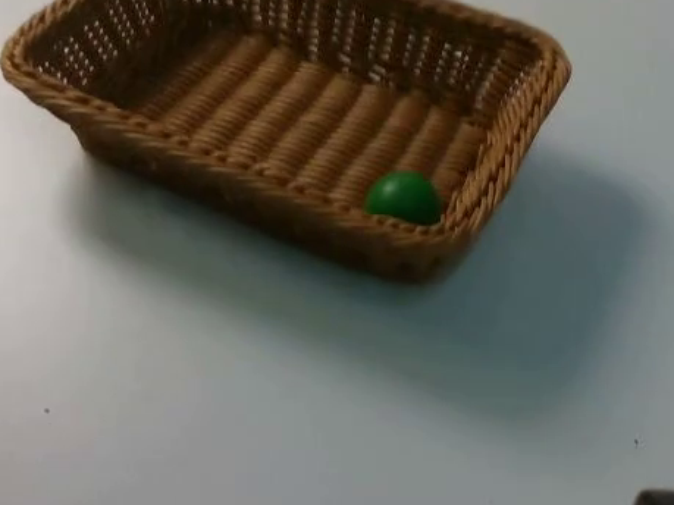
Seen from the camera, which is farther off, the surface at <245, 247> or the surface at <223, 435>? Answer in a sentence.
Seen from the camera, of the surface at <245, 247> and the surface at <223, 435> the further one is the surface at <245, 247>.
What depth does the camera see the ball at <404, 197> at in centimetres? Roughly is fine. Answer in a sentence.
Measured from the camera, the ball at <404, 197> is 49 cm away.
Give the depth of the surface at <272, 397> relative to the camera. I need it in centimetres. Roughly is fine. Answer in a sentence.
From the lens, the surface at <272, 397> is about 45 cm away.
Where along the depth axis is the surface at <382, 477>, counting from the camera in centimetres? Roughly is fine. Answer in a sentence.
The picture puts the surface at <382, 477> at a depth of 42 cm.
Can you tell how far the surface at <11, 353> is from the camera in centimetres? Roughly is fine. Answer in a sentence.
The surface at <11, 353> appears at a camera distance of 46 cm.
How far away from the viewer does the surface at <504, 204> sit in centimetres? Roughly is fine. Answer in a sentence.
The camera sees the surface at <504, 204> at a depth of 55 cm.
